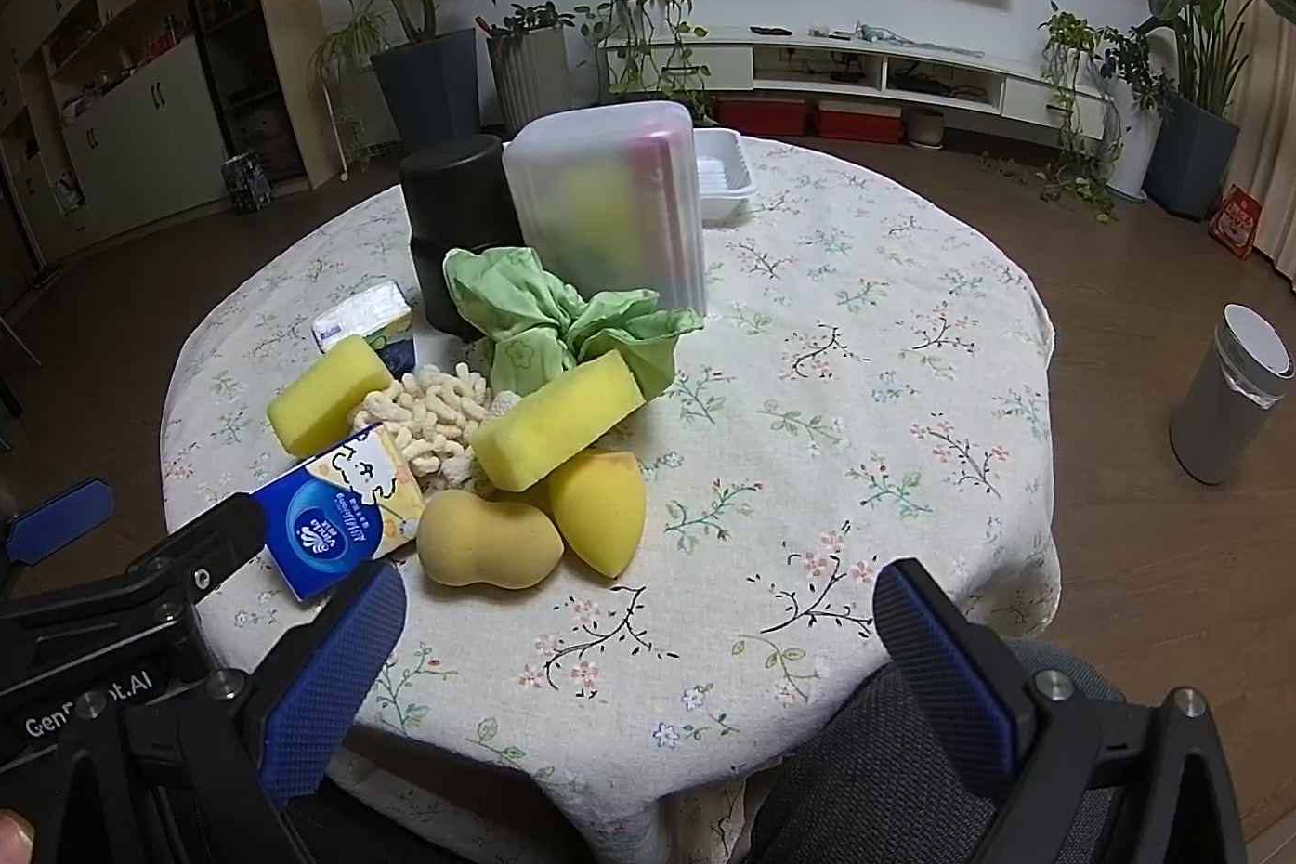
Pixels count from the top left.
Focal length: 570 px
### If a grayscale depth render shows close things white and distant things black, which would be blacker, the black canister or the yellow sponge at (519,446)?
the black canister

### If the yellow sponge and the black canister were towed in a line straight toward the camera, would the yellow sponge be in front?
yes

